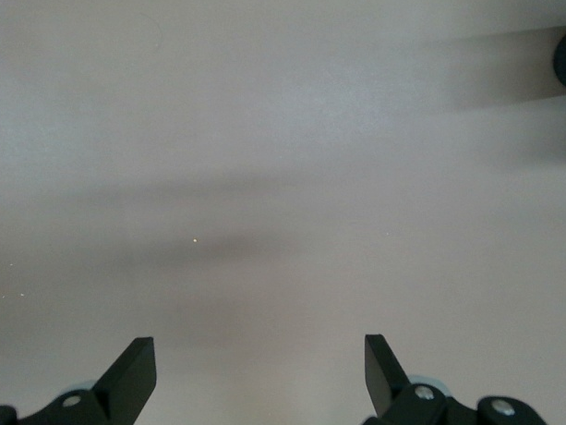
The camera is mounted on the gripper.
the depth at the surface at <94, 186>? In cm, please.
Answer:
57.2 cm
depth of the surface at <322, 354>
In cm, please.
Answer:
62.2 cm
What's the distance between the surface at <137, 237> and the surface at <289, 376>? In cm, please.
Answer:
35.7 cm
